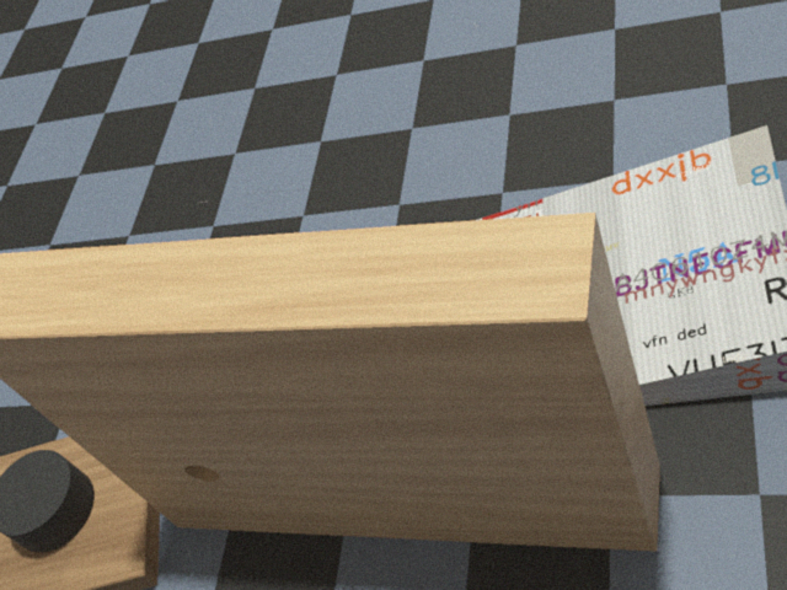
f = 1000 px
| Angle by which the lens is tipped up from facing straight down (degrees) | 41 |
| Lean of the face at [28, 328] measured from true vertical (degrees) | 89 |
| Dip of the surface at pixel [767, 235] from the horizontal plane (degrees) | 12 |
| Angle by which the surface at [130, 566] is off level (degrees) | 0 |
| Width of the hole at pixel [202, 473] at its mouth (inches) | 0.4 |
